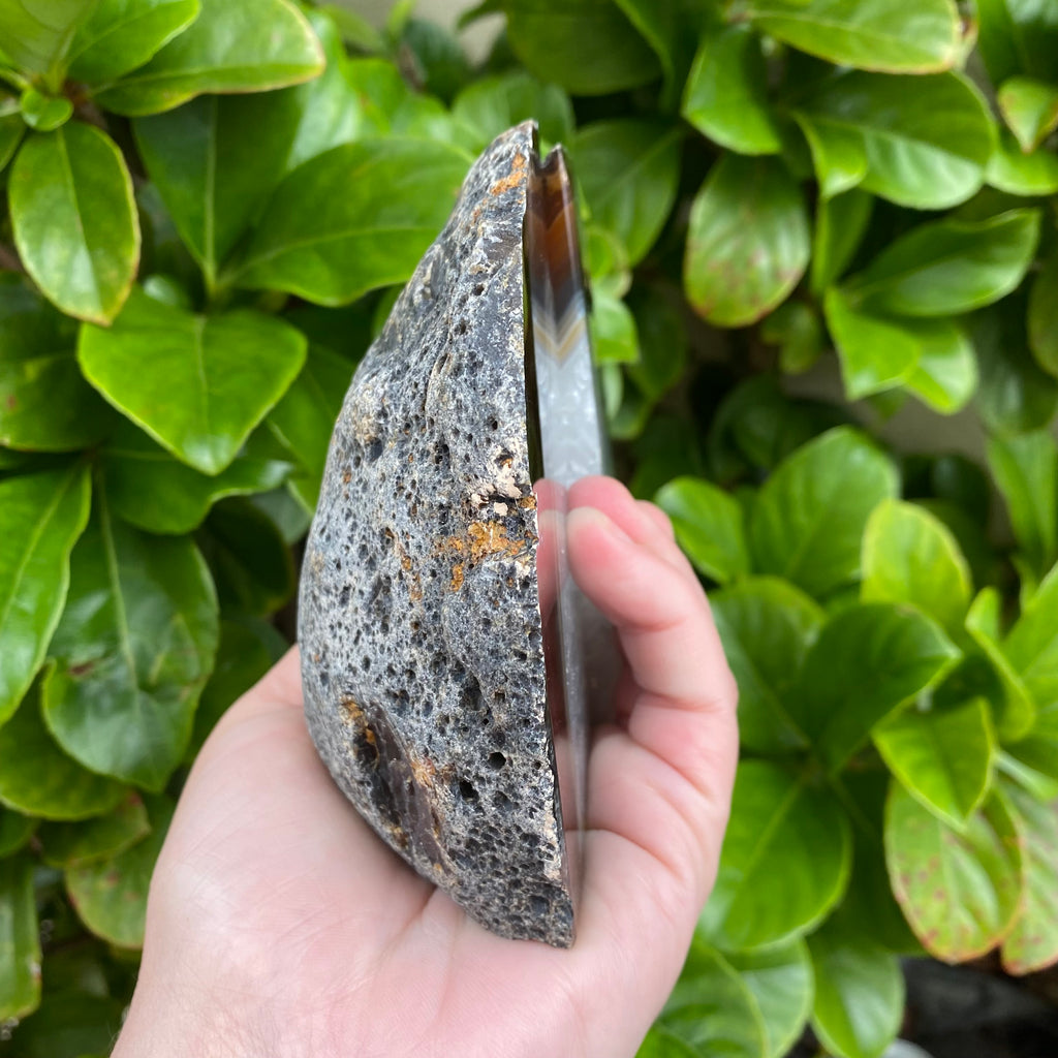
length estimate for the agate specimen (inches): 5.3
the green leaf near (x=130, y=651) vs the agate specimen nearer: agate specimen
